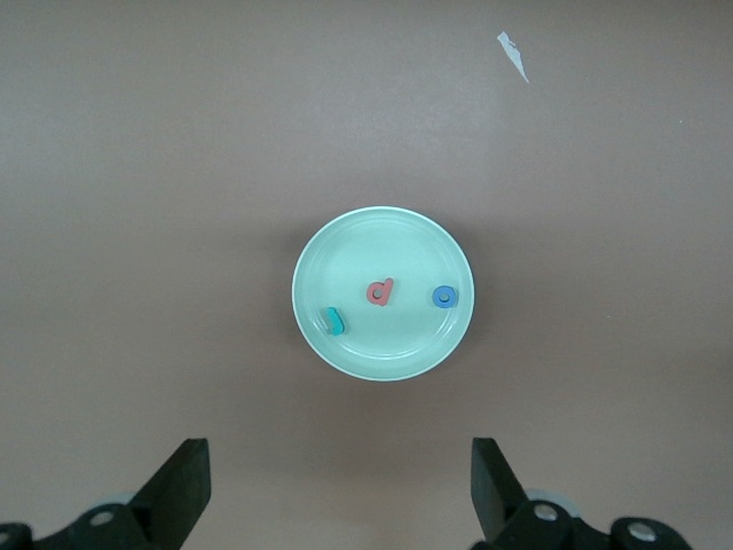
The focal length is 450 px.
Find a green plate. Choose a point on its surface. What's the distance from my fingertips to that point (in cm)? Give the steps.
Where the fingertips would meet: at (342, 447), depth ≈ 16.4 cm
Green plate: at (397, 338), depth ≈ 51.0 cm
Ahead = object depth − fingertip depth = 51.0 − 16.4 = 34.6 cm
Right of the fingertips ≈ 4.2 cm
Down from the fingertips ≈ 0.5 cm
Total distance = √(ahead² + right² + down²) = √(34.6² + 4.2² + 0.5²) = 34.9 cm
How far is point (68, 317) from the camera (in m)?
0.54
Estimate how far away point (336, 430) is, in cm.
55.0
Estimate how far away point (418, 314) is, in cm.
50.2
